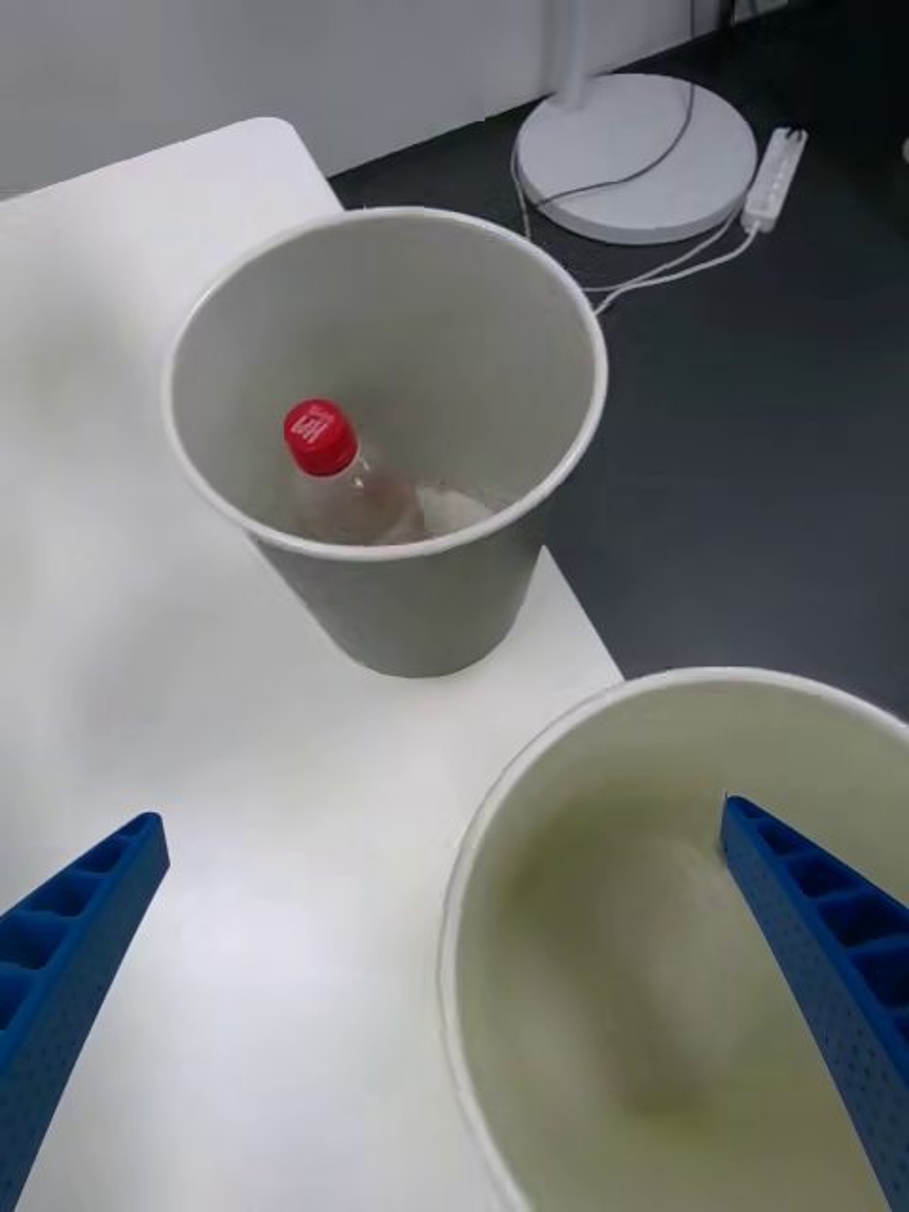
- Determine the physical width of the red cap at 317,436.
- Around 3.0 cm across.
